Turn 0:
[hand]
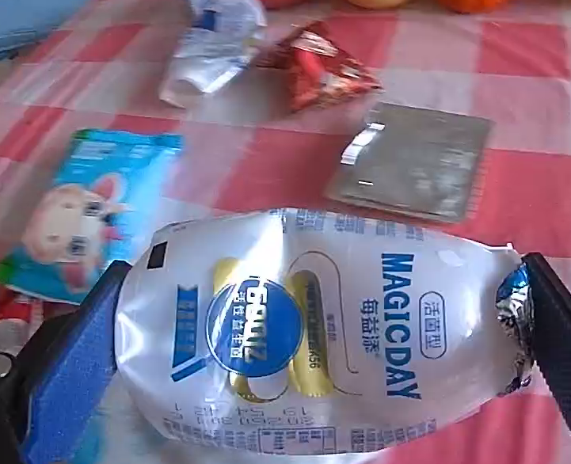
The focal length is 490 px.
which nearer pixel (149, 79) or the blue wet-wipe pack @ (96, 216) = the blue wet-wipe pack @ (96, 216)
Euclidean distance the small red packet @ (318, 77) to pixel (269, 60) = 1.5 inches
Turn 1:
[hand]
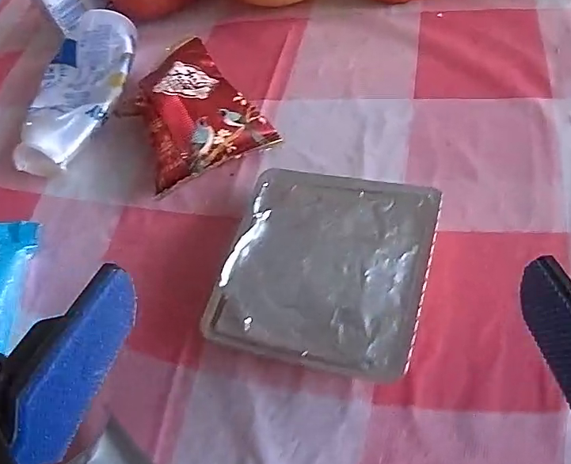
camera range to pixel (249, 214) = 6.3 inches
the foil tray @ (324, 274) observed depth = 5.7 inches
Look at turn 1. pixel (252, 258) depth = 6.0 inches
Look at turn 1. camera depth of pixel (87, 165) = 8.6 inches
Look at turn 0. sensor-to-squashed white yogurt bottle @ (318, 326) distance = 4.1 inches
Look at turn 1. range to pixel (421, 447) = 4.8 inches
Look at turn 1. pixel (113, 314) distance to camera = 4.2 inches
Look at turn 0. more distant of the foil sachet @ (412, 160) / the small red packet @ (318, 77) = the small red packet
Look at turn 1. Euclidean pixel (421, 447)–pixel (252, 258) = 3.0 inches
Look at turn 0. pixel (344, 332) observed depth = 4.0 inches
